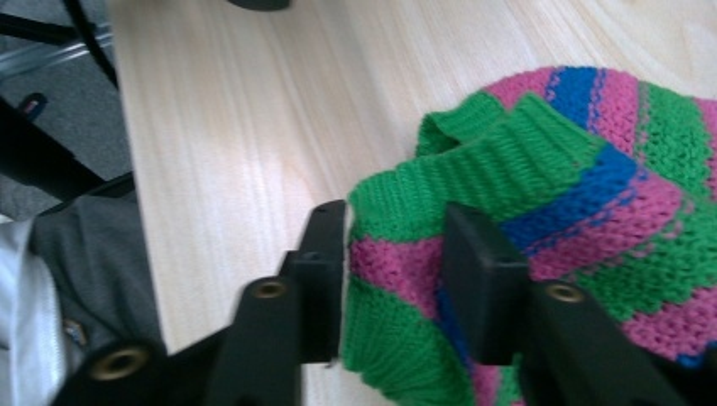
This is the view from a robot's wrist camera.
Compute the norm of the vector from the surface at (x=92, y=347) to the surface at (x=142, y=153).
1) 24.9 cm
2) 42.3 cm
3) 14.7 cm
3

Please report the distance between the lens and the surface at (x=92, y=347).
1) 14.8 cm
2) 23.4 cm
2

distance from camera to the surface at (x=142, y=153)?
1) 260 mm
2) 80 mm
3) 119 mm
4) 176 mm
4

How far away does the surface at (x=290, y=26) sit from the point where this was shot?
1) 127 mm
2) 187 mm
2

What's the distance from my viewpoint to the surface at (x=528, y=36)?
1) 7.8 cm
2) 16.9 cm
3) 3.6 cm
2

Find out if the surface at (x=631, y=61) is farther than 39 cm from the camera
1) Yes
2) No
2

